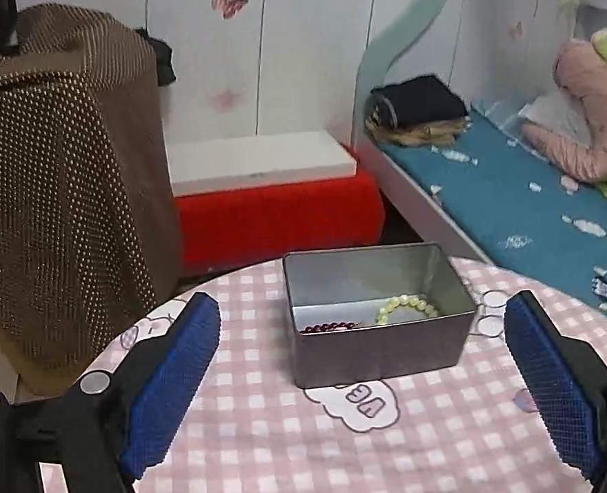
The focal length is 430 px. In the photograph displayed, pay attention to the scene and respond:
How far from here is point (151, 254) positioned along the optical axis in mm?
862

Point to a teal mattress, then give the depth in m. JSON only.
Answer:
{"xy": [557, 220], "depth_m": 1.059}

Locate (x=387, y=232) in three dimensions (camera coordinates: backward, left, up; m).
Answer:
(-1.627, -0.324, 0.054)

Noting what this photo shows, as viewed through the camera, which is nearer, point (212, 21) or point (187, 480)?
point (187, 480)

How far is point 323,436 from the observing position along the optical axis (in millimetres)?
302

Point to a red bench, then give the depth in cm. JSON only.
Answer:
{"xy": [281, 206], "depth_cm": 134.4}

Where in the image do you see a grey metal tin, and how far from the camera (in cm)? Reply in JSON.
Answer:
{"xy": [378, 347], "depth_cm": 31.6}

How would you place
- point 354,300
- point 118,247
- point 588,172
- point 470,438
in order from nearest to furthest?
point 470,438 → point 354,300 → point 118,247 → point 588,172

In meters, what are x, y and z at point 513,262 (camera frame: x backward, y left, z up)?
(-0.914, -0.485, -0.048)

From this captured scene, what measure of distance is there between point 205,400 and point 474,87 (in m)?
1.777

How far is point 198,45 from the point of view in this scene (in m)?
1.308

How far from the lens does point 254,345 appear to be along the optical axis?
0.374 meters

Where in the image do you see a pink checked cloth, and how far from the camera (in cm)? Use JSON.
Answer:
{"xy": [336, 475], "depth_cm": 27.5}

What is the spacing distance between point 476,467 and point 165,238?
933mm

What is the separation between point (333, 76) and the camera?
1507mm

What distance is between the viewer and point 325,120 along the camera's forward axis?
160.8 cm

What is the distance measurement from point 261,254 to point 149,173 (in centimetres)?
55.3

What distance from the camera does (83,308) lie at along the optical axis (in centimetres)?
77.7

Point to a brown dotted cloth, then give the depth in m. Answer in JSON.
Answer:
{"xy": [33, 172], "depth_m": 0.648}

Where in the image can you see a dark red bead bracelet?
[327, 328]

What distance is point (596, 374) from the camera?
74 mm

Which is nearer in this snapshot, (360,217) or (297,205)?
(297,205)

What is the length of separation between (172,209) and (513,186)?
3.351 ft
